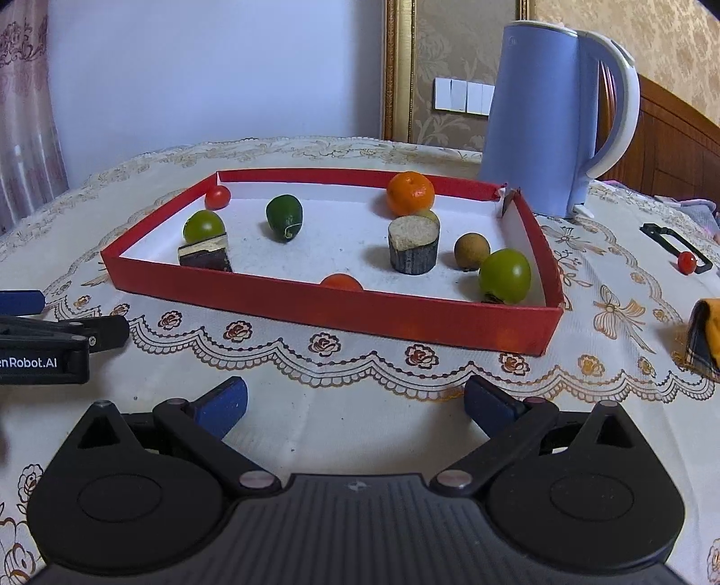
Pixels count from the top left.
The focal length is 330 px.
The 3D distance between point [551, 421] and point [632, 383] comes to 0.136 meters.
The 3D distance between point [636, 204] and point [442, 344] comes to 0.558 meters.
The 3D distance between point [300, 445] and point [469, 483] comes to 0.095 meters.
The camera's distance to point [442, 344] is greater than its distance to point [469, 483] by 0.127 meters.
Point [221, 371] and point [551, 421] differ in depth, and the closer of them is point [551, 421].
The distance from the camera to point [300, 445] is 0.134 meters.
